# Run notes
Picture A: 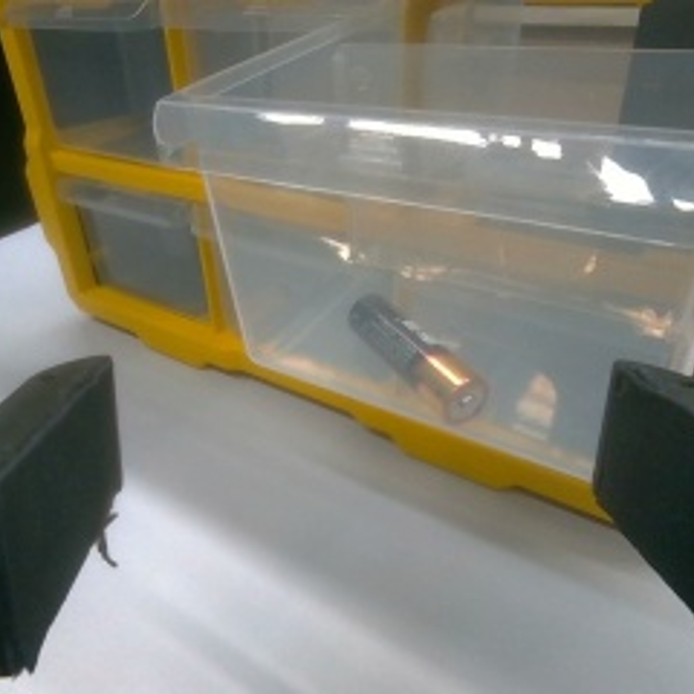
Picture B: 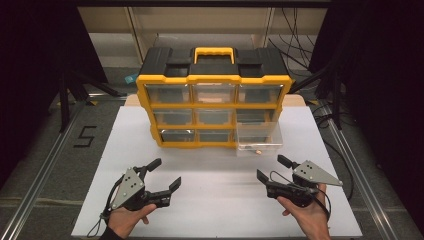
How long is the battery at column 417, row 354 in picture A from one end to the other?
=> 3.8 centimeters
